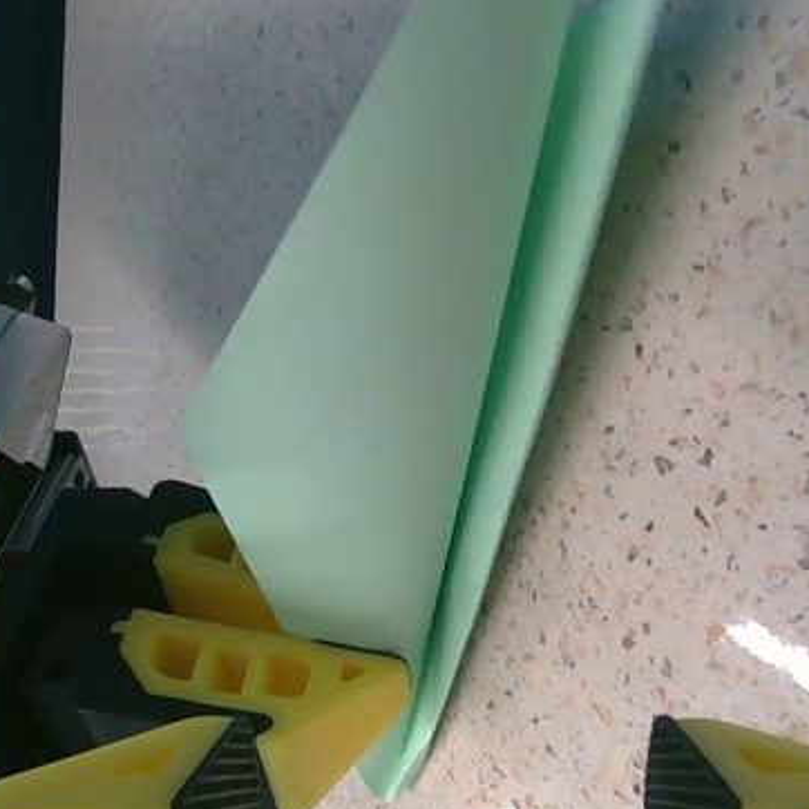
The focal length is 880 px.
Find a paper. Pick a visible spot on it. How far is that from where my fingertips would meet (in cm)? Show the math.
Where the fingertips would meet: at (452, 760), depth ~ 9.3 cm
Paper: at (363, 421), depth ~ 15.5 cm
Forward = object depth - fingertip depth = 15.5 - 9.3 = 6.2 cm
Right of the fingertips ~ -1.5 cm
Down from the fingertips ~ -3.7 cm
Total distance = sqrt(forward**2 + right**2 + down**2) = sqrt(6.2**2 + (-1.5)**2 + (-3.7)**2) = 7.4 cm
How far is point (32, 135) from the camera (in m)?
0.683
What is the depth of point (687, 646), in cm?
15.1
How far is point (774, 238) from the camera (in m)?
0.134
